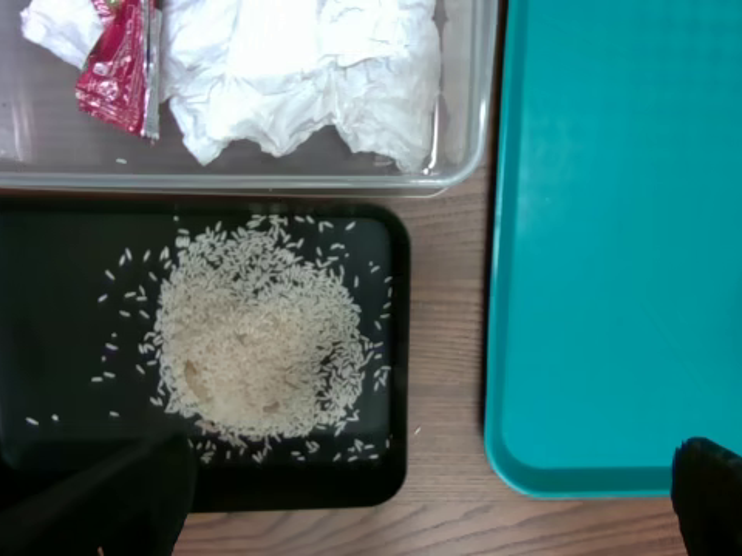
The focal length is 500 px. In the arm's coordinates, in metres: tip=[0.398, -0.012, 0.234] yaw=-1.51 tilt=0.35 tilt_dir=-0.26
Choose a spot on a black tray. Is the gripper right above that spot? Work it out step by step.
Black tray: at (54, 240)
Spot straight below the gripper: (393, 285)
Offset right in the picture ≈ -0.207 m
Offset up in the picture ≈ 0.030 m
Picture right, in the arm's axes = (cos(yaw), sin(yaw)) = (cos(-1.51), sin(-1.51)) = (0.061, -0.998)
Picture up, in the arm's axes = (-sin(yaw), cos(yaw)) = (0.998, 0.061)
Move = offset right × picture right + offset up × picture up = -0.207 × (0.061, -0.998) + 0.030 × (0.998, 0.061) = (0.017, 0.208) m
Target = tip + move = (0.398, -0.012) + (0.017, 0.208) = (0.415, 0.196) m
Distance to move = √(0.017² + 0.208²) = 0.209 m
Lined up (within 0.02 m)? 0.209 ≥ 0.02, so no
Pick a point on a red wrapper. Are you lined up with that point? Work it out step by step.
Red wrapper: at (116, 84)
Spot straight below the gripper: (393, 285)
Offset right in the picture ≈ -0.141 m
Offset up in the picture ≈ 0.111 m
Picture right, in the arm's axes = (cos(yaw), sin(yaw)) = (cos(-1.51), sin(-1.51)) = (0.061, -0.998)
Picture up, in the arm's axes = (-sin(yaw), cos(yaw)) = (0.998, 0.061)
Move = offset right × picture right + offset up × picture up = -0.141 × (0.061, -0.998) + 0.111 × (0.998, 0.061) = (0.102, 0.147) m
Target = tip + move = (0.398, -0.012) + (0.102, 0.147) = (0.500, 0.135) m
Distance to move = √(0.102² + 0.147²) = 0.179 m
Lined up (within 0.02 m)? 0.179 ≥ 0.02, so no
